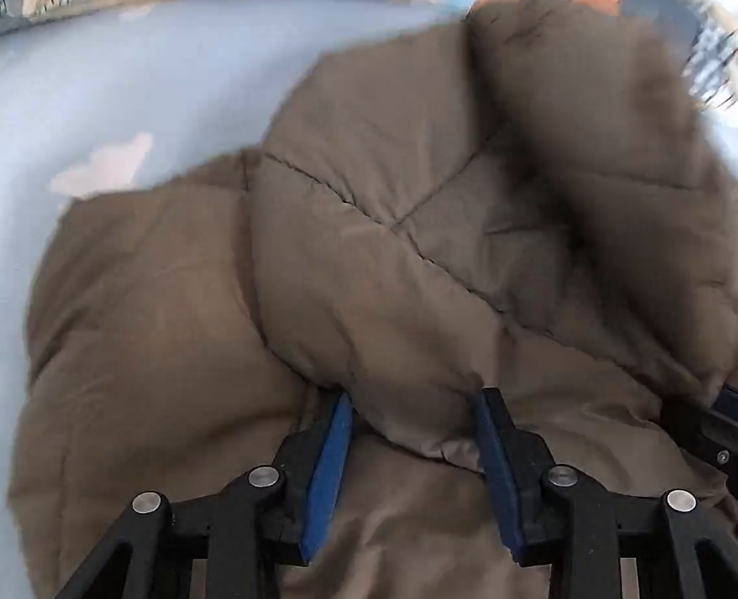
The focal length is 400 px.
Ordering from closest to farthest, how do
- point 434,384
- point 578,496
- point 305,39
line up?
point 578,496
point 434,384
point 305,39

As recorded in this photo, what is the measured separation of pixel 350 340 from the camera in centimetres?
11.7

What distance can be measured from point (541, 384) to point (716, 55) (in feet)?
1.72

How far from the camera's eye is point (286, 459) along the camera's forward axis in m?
0.09

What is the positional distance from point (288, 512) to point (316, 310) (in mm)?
62

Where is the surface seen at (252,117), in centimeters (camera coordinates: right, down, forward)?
(-8.6, -12.9, 26.1)

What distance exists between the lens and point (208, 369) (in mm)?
119

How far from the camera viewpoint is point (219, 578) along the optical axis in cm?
5.0

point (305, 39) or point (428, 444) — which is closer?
point (428, 444)

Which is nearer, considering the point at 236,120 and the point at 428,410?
the point at 428,410

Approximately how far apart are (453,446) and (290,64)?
0.32 metres

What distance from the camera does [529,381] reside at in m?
0.13

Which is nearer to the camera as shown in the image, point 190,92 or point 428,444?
point 428,444

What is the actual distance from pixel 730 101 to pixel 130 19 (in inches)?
29.96

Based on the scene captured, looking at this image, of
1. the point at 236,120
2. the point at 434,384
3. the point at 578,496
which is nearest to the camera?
the point at 578,496

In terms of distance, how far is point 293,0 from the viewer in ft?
1.12

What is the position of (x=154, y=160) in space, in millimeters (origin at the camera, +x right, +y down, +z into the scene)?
(-147, -92, 234)

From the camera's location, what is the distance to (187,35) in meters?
0.31

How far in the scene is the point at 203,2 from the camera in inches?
13.23

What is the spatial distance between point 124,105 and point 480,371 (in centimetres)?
32.8

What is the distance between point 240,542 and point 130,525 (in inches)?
1.01

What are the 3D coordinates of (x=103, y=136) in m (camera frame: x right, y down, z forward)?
(-0.207, -0.121, 0.242)

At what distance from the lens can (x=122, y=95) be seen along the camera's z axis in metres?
0.27
